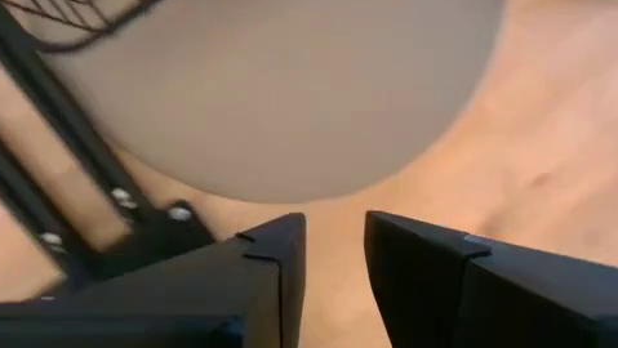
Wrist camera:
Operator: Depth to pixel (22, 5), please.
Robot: 26.9 centimeters
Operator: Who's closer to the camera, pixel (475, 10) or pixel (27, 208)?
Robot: pixel (27, 208)
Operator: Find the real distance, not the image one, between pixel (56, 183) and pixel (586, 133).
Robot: 45.5 centimeters
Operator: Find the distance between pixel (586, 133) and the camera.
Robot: 40.0 centimeters
